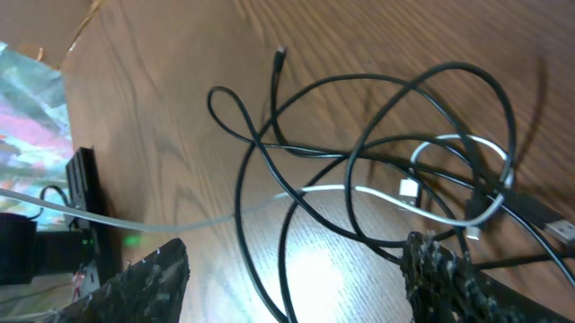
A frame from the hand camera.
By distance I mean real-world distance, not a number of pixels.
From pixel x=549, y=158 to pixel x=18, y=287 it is 57.2 cm.
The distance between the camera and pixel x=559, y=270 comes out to 18.7 cm.
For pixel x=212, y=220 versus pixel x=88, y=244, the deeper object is pixel x=88, y=244.
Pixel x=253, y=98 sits 36.2 cm from the camera.
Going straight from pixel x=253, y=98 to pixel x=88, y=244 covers 34.0 cm.
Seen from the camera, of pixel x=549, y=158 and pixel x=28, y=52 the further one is pixel x=28, y=52.
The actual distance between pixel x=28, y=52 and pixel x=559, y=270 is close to 101.8 cm.
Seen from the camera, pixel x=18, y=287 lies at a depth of 36.8 cm.
